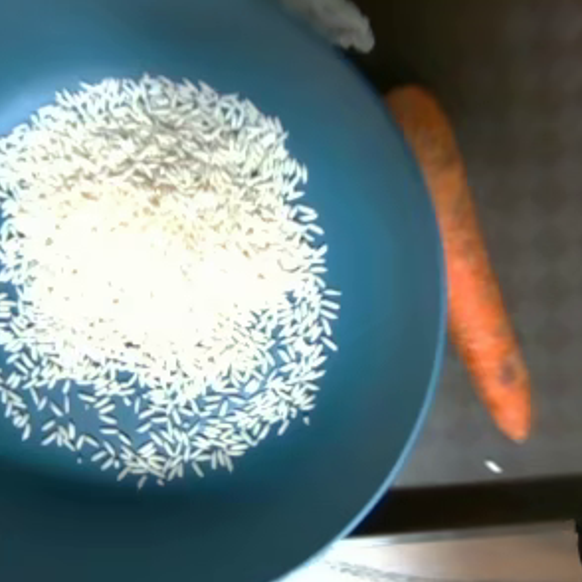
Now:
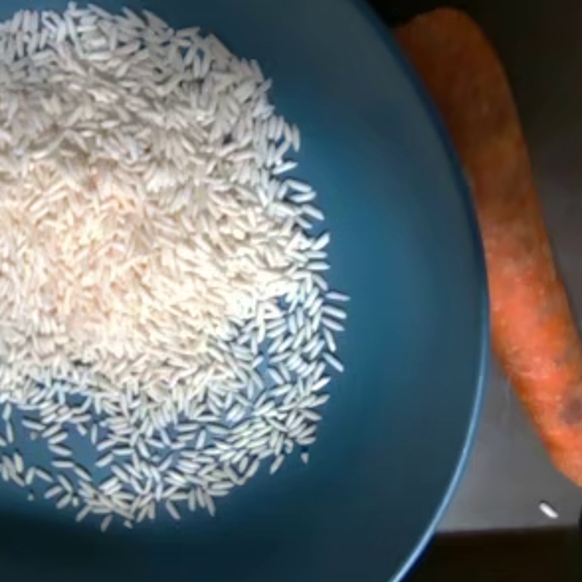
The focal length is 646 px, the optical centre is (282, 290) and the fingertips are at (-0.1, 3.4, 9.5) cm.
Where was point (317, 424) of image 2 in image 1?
[316, 394]
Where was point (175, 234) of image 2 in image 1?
[215, 241]
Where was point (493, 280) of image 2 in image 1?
[448, 273]
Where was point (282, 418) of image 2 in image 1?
[288, 390]
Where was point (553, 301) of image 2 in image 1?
[490, 290]
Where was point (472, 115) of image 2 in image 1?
[429, 155]
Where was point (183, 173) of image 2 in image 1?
[222, 196]
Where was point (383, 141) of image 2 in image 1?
[370, 172]
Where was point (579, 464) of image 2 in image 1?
[512, 418]
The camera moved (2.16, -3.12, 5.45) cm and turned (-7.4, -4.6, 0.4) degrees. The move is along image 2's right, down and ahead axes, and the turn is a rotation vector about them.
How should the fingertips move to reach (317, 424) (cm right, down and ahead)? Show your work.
Match in image 1: (316, 394)
Lens distortion: small
Corrected for the turn = (316, 394) rotated by (7.4, 4.6, -0.4) degrees = (368, 310)
Disparity in y = 310 - 424 = -114 px
Pixels from centre = 310 - 290 = 20 px
Depth = (focal length × move down - pixels from centre × move ahead) / disparity = (646 × (-3.12) - 20 × 5.45) / (-114) = (-2015.52 - 109) / (-114) = -2124.52 / (-114) = 18.6 cm
Right of the camera = (x - centre x) × depth / focal length = (317 - 282) × 18.6 / 646 = 1.0 cm
Down from the camera = (y - centre y) × depth / focal length = (424 - 290) × 18.6 / 646 = 3.9 cm
Offset = (right, down, depth) - fingertips = (1.0, 3.9, 18.6) - (-0.1, 3.4, 9.5) = (1.1, 0.5, 9.1) cm
Is that point where the fingertips would close? no
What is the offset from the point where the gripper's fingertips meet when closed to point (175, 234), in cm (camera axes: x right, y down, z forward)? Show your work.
Match in image 1: (215, 241)
Lens distortion: small
Corrected for the turn = (215, 241) rotated by (7.4, 4.6, -0.4) degrees = (266, 157)
Disparity in x = 266 - 175 = 91 px
Pixels from centre = 266 - 282 = -16 px
Depth = (focal length × move right - pixels from centre × move ahead) / disparity = (646 × 2.16 - (-16) × 5.45) / 91 = (1395.36 - (-87.2)) / 91 = 1482.56 / 91 = 16.3 cm
Right of the camera = (x - centre x) × depth / focal length = (175 - 282) × 16.3 / 646 = -2.7 cm
Down from the camera = (y - centre y) × depth / focal length = (234 - 290) × 16.3 / 646 = -1.4 cm
Offset = (right, down, depth) - fingertips = (-2.7, -1.4, 16.3) - (-0.1, 3.4, 9.5) = (-2.6, -4.8, 6.8) cm
Is that point where the fingertips would close? no
